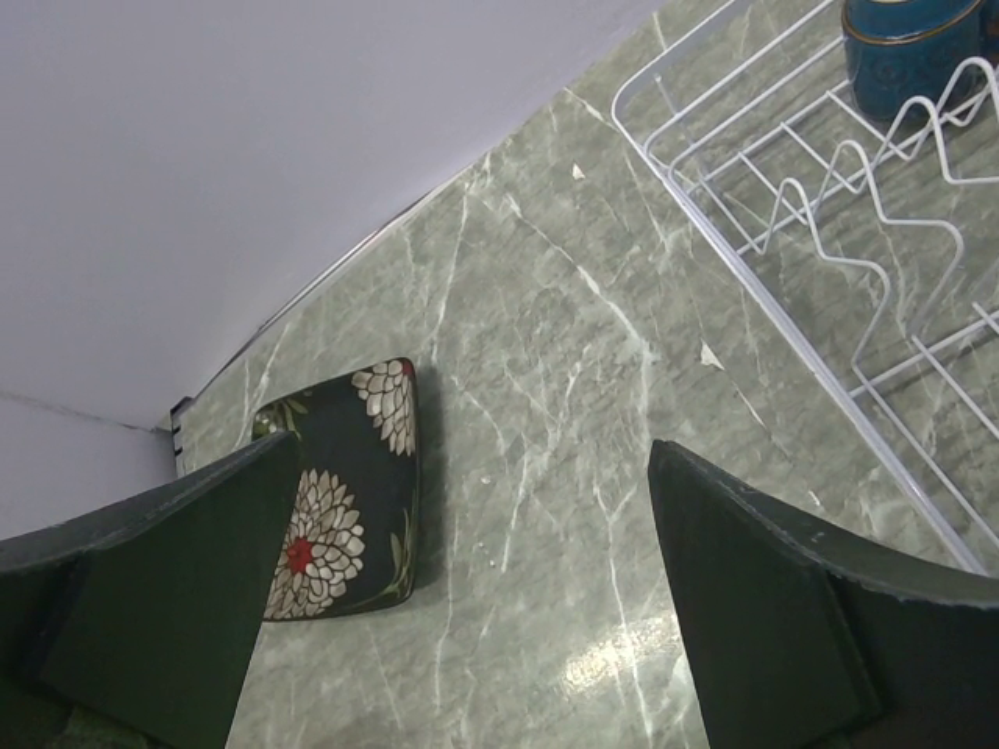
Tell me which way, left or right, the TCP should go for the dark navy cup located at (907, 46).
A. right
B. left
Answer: A. right
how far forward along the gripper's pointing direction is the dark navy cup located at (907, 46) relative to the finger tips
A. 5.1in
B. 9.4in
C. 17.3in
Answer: B. 9.4in
